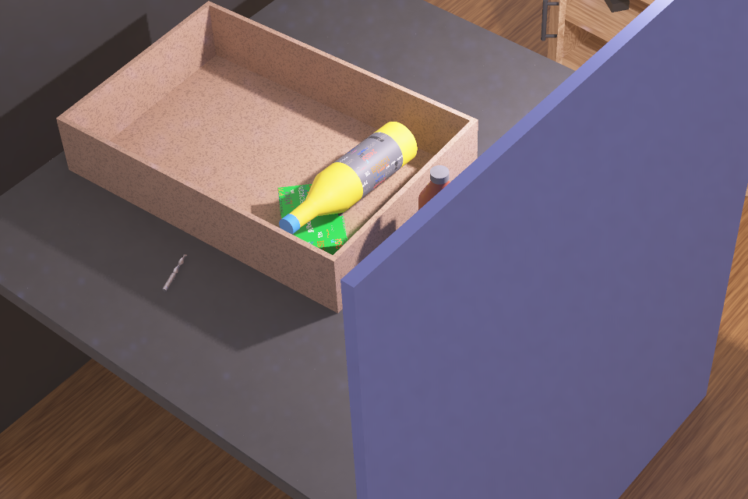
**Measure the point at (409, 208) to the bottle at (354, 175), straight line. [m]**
about 0.11 meters

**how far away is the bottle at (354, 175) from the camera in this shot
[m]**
about 2.46 meters

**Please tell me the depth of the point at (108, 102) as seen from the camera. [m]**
about 2.65 meters

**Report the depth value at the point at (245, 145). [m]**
about 2.68 meters

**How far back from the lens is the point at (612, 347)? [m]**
about 2.51 meters

